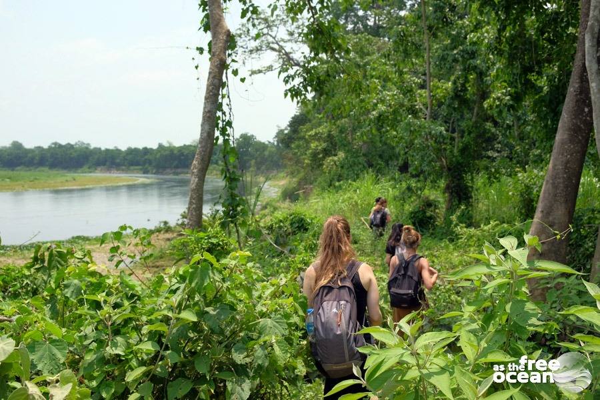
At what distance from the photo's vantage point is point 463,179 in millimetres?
10406

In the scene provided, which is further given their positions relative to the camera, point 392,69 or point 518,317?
point 392,69

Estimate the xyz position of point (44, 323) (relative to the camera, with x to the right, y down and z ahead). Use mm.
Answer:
(-997, 480, 1935)

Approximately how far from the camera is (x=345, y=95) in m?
7.16

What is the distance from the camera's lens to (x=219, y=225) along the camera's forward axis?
18.8 feet

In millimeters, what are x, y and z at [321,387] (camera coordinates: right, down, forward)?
(152, 1360, 3596)

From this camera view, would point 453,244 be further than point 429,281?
Yes

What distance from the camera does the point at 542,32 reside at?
6.20 meters

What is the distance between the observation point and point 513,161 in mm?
10797

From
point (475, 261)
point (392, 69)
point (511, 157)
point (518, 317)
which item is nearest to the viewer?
point (518, 317)

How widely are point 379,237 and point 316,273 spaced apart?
6.39 metres

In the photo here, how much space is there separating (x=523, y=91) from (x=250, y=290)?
5.75m

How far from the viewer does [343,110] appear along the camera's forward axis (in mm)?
7156

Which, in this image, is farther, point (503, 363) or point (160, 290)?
point (160, 290)

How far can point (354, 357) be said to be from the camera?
8.09 feet

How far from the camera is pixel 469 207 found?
1038cm

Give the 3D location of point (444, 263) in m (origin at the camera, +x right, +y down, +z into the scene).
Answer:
(2.04, 0.89, 7.02)

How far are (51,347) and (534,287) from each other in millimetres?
2118

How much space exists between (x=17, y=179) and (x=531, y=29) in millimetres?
86417

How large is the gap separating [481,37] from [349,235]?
20.8 ft

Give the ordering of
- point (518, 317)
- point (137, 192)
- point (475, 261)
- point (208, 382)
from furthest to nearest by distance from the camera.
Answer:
point (137, 192), point (475, 261), point (208, 382), point (518, 317)

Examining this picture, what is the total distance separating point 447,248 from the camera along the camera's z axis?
862cm

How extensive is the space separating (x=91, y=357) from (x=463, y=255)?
561 cm
